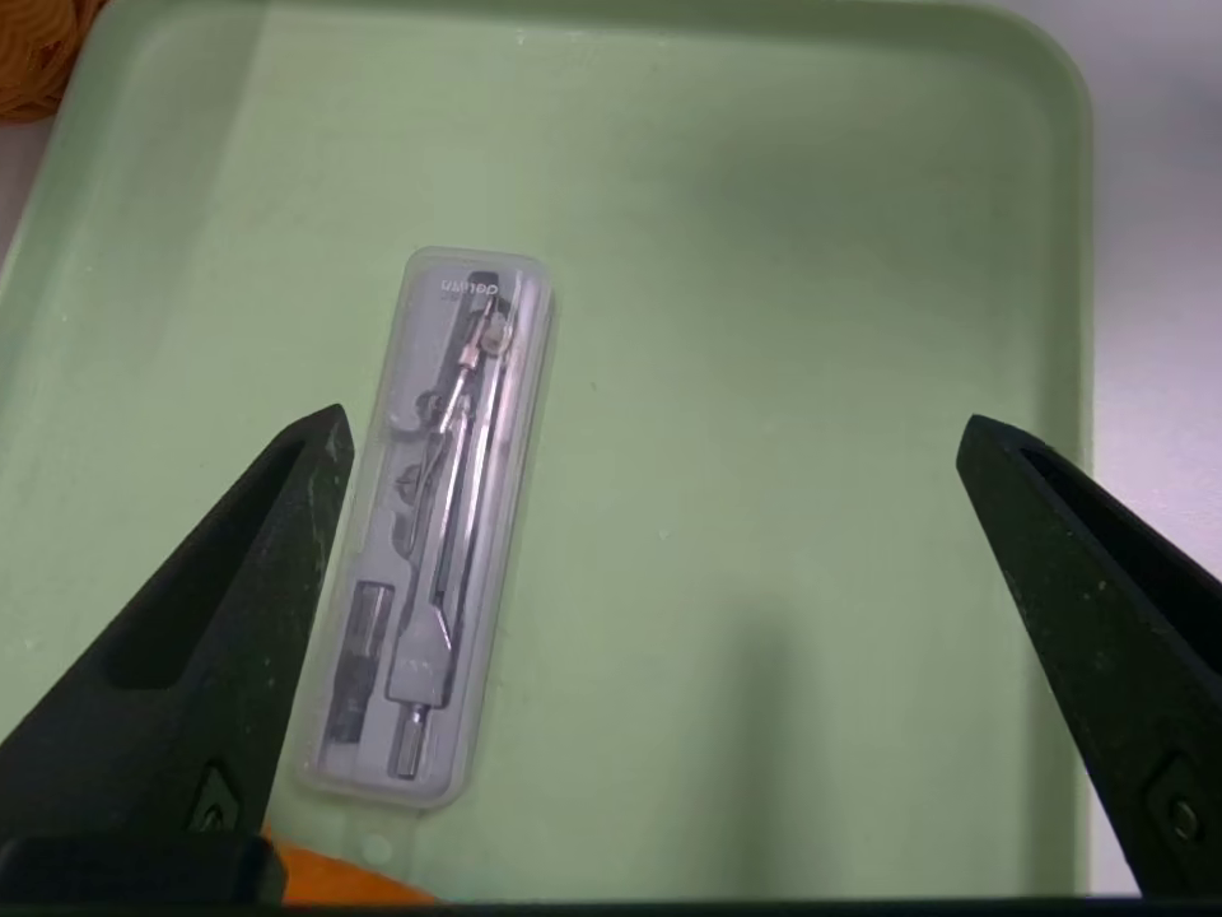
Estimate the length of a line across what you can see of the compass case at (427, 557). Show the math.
Actual size ≈ 12.8 cm
Edges: (372, 795), (498, 254)
Apparent size = √((498 − 372)² + (795 − 254)²) = 555 px
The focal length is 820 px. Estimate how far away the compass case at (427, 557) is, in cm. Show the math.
Distance = focal length × actual size ÷ apparent size = 820 × 12.8 ÷ 555 = 18.9 cm
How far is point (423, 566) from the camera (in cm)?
18.2
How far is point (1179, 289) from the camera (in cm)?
19.7
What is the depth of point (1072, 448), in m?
0.188
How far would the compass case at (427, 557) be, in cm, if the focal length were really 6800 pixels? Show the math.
Distance = focal length × actual size ÷ apparent size = 6800 × 12.8 ÷ 555 = 156.8 cm
